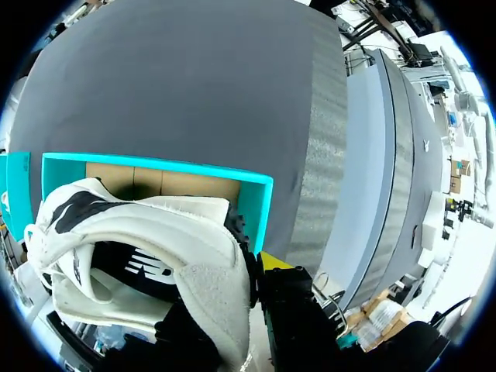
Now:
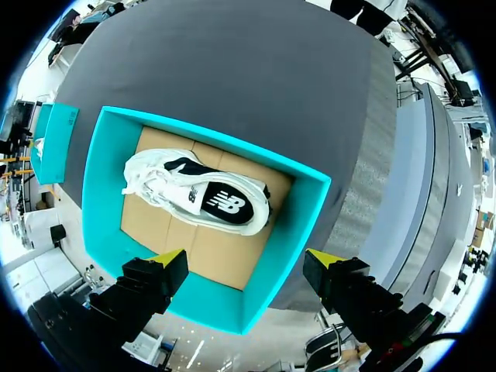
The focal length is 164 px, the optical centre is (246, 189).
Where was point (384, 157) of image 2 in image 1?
[339, 130]
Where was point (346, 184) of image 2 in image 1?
[300, 168]
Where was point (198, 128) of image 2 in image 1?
[122, 159]
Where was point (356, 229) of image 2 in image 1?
[322, 209]
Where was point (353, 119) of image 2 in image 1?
[297, 98]
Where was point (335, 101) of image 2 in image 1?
[275, 82]
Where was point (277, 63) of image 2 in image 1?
[206, 56]
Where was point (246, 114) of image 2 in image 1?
[179, 120]
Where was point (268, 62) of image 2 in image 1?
[197, 57]
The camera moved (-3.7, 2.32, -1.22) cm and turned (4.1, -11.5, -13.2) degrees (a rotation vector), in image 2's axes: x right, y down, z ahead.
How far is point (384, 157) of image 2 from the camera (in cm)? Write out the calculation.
In image 1: (339, 130)
Lens distortion: too large to triangulate
Depth ≈ 30.5 cm
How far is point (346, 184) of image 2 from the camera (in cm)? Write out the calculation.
In image 1: (300, 168)
Lens distortion: too large to triangulate
Depth ≈ 31.2 cm
